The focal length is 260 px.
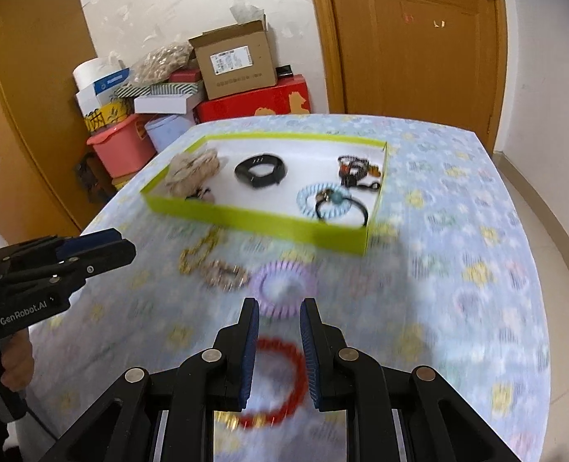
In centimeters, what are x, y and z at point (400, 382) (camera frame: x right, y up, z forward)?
(3.8, -4.8, 6.6)

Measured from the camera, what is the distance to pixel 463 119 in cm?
89.9

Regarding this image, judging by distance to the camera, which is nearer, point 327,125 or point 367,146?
point 367,146

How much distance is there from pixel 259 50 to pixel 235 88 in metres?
0.159

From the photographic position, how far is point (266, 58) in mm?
698

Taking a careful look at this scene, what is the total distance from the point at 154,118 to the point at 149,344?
86.2 centimetres

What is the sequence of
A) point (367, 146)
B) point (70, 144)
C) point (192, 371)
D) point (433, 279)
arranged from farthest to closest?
point (70, 144)
point (367, 146)
point (433, 279)
point (192, 371)

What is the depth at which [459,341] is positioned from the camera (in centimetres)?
13.5

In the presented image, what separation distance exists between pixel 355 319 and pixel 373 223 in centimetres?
9.2

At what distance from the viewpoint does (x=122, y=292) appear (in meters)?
0.217

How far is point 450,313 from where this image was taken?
15.2cm

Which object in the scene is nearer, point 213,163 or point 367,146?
point 367,146

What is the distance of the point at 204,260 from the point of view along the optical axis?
0.230 meters

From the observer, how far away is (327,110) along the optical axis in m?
0.974

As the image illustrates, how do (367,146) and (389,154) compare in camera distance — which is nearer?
(367,146)

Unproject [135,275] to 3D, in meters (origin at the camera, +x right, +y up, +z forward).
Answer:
(-0.155, -0.045, 0.230)

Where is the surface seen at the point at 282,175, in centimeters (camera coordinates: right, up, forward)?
(-0.2, 6.4, 29.0)

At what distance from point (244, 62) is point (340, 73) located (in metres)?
0.378

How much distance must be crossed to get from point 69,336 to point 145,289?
0.117 m

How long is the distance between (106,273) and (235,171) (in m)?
0.200

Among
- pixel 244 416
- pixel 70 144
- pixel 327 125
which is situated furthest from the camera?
pixel 70 144

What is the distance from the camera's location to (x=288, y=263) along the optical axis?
0.210 metres

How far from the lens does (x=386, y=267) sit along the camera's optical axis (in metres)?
0.193
